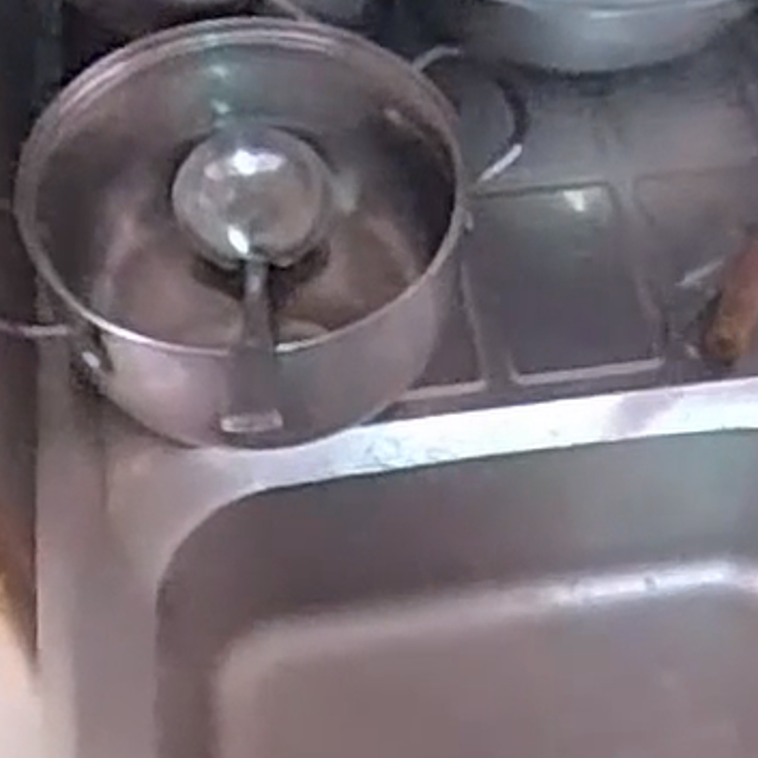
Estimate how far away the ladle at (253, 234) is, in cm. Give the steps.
Edge pixels: (249, 126), (249, 441)
True size ≈ 16.4 cm
Apparent size = 441 − 126 = 315 px
Focal length ≈ 1470 px
Depth = focal length × true size / apparent size = 1470 × 16.4 / 315 = 76.5 cm
